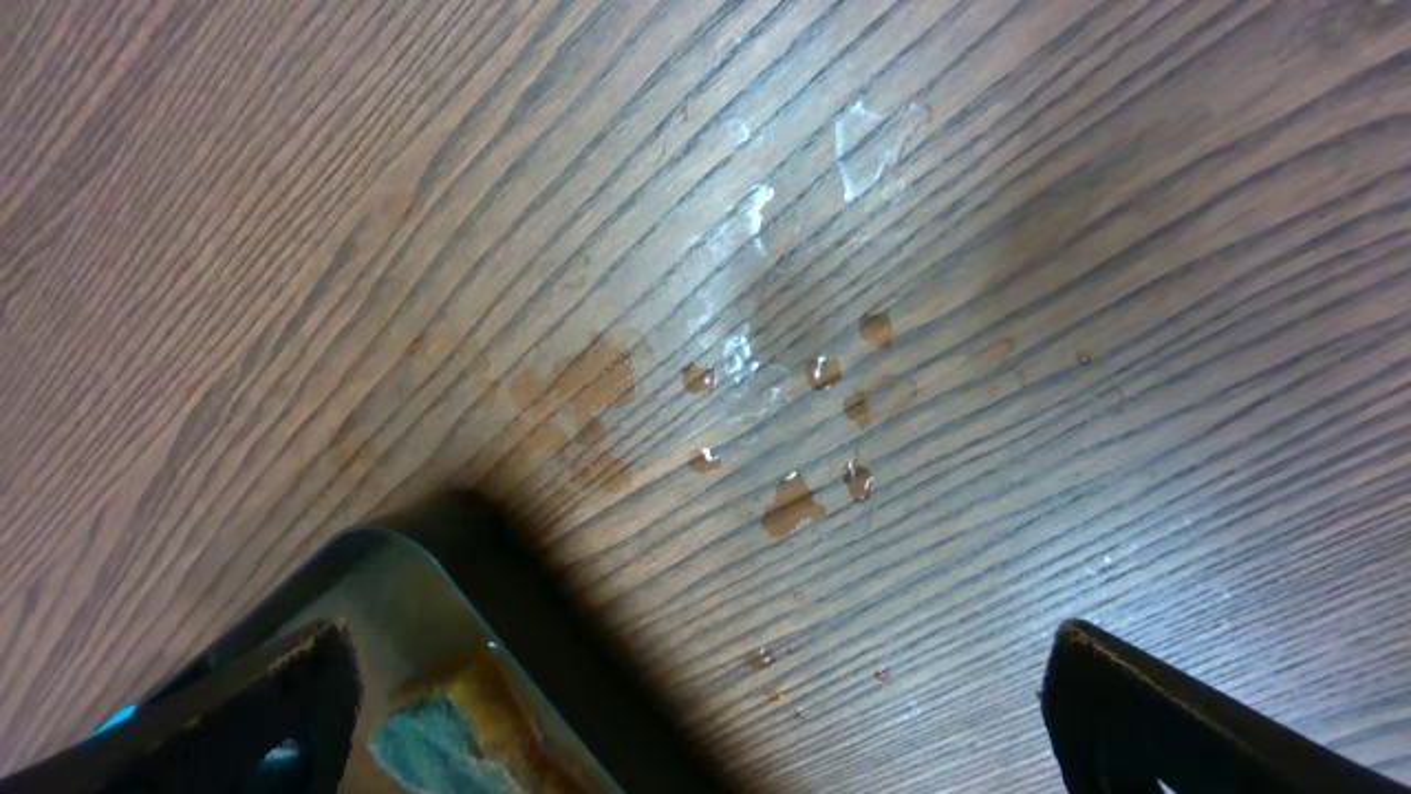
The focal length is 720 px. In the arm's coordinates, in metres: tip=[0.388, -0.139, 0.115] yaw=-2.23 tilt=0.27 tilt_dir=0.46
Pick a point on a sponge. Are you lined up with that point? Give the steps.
Sponge: at (453, 739)
Where the gripper would land: (803, 393)
Gap right in the picture ≈ -0.111 m
Gap up in the picture ≈ -0.128 m
Picture right, in the arm's axes = (cos(yaw), sin(yaw)) = (cos(-2.23), sin(-2.23)) = (-0.612, -0.790)
Picture up, in the arm's axes = (-sin(yaw), cos(yaw)) = (0.790, -0.612)
Move = gap right × picture right + gap up × picture up = -0.111 × (-0.612, -0.790) + (-0.128) × (0.790, -0.612) = (-0.033, 0.166) m
Target = tip + move = (0.388, -0.139) + (-0.033, 0.166) = (0.355, 0.027) m
Length of the move = √((-0.033)² + 0.166²) = 0.169 m
Lined up (within 0.02 m)? 0.169 ≥ 0.02, so no
